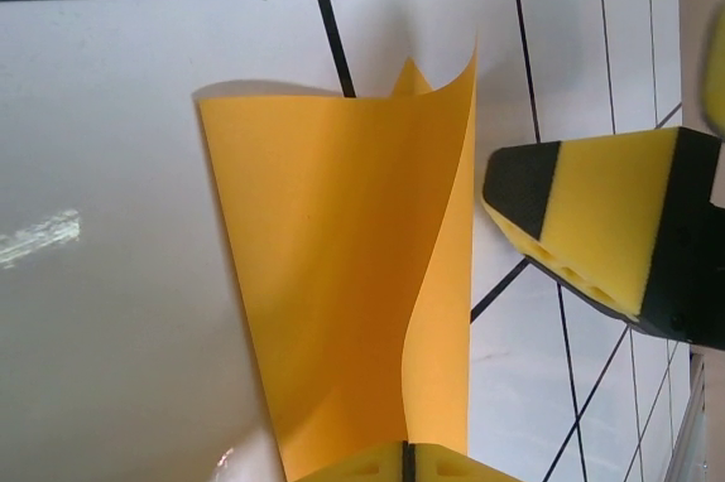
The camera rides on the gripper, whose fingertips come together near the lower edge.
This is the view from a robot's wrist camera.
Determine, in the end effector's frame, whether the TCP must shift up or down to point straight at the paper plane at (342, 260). up
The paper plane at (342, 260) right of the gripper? no
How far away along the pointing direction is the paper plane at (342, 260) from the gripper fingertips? 3.2 cm
